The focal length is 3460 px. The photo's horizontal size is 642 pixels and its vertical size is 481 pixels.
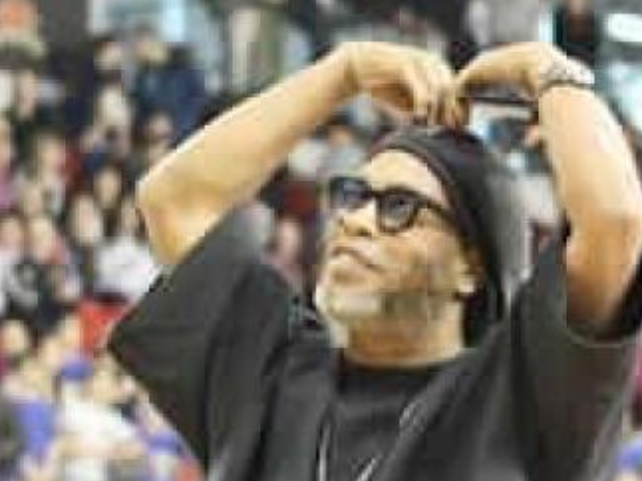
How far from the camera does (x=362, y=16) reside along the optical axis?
74.0ft

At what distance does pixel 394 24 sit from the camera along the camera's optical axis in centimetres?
2262

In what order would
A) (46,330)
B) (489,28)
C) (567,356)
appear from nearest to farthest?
(567,356)
(46,330)
(489,28)

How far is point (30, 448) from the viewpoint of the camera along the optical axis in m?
14.6

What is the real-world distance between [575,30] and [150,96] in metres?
15.2

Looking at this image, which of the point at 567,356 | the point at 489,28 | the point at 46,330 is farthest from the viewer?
the point at 489,28

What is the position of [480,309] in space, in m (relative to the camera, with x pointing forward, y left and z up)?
(4.22, -0.19, -0.08)

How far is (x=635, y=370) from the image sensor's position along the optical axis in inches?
156

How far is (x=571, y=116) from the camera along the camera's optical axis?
4003 mm

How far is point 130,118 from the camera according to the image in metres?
19.9

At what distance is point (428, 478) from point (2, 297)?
12.4m

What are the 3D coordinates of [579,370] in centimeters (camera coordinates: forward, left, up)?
(392, -29, -15)

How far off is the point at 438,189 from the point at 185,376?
41 cm

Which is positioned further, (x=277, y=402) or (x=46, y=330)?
(x=46, y=330)

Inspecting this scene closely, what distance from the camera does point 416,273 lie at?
161 inches

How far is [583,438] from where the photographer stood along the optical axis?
3985mm

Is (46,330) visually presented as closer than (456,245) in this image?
No

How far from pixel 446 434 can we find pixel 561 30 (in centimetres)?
136

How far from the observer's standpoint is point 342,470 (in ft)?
13.5

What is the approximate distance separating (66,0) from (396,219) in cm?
1726

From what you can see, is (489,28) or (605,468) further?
(489,28)

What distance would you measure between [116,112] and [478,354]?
51.0 ft

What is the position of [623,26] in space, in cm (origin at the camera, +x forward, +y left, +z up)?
(627, -55, 39)
